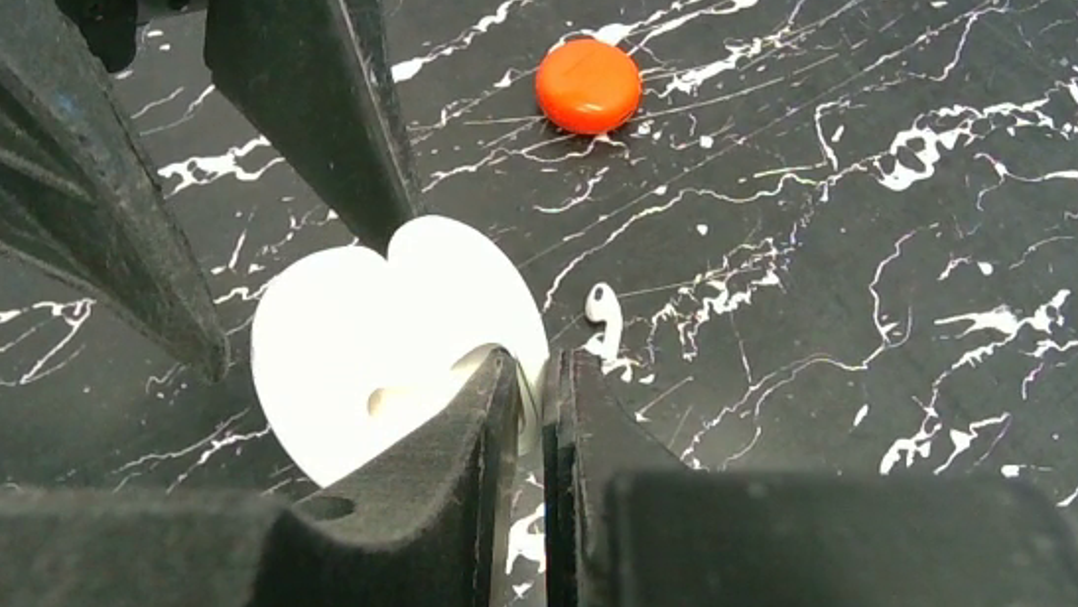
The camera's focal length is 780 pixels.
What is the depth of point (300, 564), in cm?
3.7
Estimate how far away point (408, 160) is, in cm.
16.4
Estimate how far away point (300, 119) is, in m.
0.17
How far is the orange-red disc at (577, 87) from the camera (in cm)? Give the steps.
Physical size ≈ 4.8 cm
Endpoints: (537, 87), (641, 87)
Size in the image = 641 - 537 = 104 px
Depth = focal length · physical size / size in the image = 780 · 4.8 / 104 = 36.0 cm
